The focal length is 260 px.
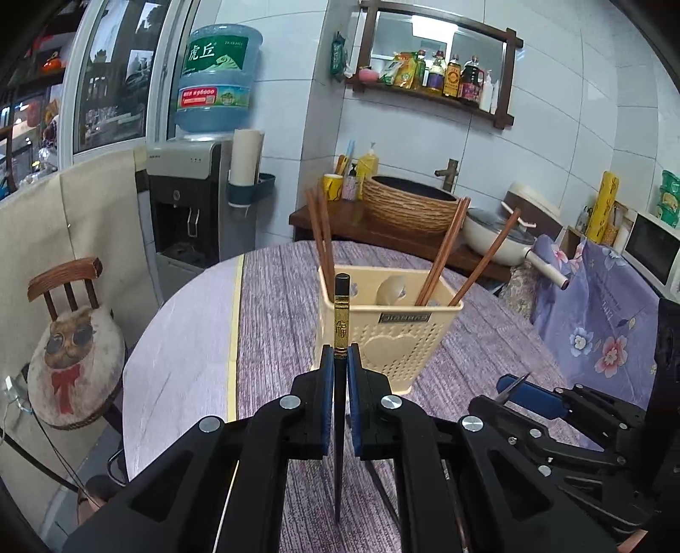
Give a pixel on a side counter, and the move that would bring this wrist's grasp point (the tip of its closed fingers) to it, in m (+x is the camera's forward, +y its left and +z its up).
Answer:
(382, 229), offset (0.716, -0.140, 0.220)

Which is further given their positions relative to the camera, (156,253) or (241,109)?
(156,253)

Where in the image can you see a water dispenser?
(186,204)

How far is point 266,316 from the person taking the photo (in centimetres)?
41.0

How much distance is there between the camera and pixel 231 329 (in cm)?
37.0

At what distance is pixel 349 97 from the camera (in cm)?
97.3

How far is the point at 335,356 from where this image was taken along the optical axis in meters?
0.114

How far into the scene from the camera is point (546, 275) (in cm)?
62.0

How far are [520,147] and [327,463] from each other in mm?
1346

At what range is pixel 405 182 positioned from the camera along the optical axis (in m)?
1.034

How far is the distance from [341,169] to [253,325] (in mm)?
928

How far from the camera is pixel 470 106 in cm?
78.6

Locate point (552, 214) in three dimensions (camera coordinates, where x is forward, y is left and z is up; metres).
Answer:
(0.789, -0.882, 0.295)

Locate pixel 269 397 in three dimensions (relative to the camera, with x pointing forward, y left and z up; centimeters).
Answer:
(28.8, 8.7, -13.6)

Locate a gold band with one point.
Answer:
(341, 314)

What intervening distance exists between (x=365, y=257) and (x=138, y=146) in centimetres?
85.2

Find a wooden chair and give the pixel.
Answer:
[72, 340]

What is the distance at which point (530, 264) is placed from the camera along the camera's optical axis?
0.744 m

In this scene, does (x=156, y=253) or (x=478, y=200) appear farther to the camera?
(x=478, y=200)

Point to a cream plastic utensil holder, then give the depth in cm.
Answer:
(392, 329), 23.9 cm

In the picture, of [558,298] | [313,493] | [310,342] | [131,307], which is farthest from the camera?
[131,307]

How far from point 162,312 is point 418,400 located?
42.1 cm
